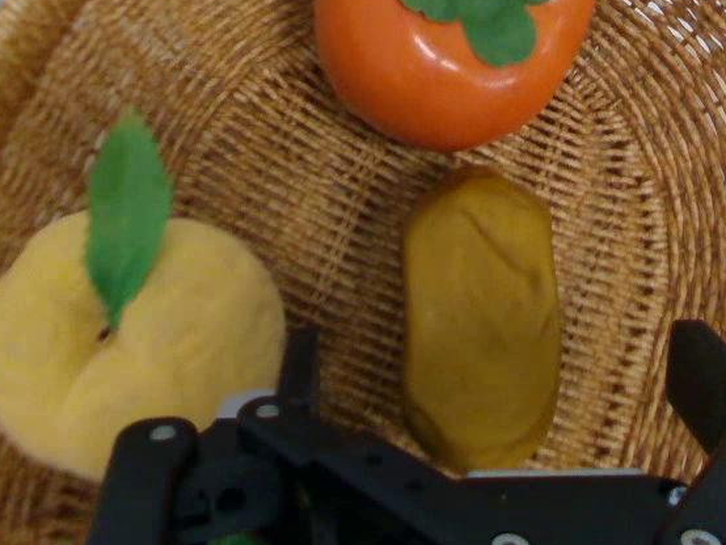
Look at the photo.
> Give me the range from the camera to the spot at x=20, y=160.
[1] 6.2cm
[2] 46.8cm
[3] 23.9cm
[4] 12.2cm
[3] 23.9cm
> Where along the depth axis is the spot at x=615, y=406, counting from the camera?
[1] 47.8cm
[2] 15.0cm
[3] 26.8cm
[3] 26.8cm
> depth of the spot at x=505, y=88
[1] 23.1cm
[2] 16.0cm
[1] 23.1cm
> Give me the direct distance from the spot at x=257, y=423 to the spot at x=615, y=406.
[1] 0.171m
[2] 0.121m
[1] 0.171m
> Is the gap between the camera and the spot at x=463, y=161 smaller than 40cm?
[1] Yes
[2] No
[1] Yes
